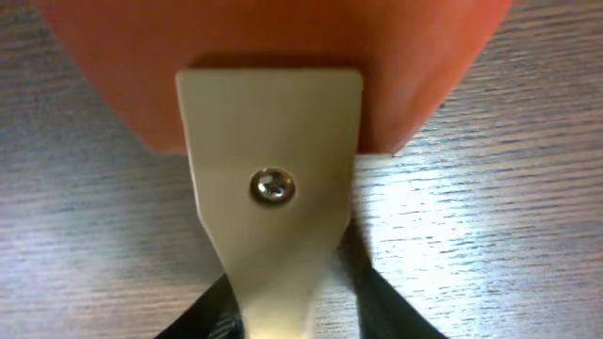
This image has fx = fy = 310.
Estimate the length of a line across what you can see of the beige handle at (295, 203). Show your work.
Physical size ~ 3.3 cm
Opposite edges: (196, 203), (350, 203)
Size in the image = 350 - 196 = 154 px
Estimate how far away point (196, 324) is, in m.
0.060
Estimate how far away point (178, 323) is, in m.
0.060
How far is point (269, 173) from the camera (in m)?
0.063
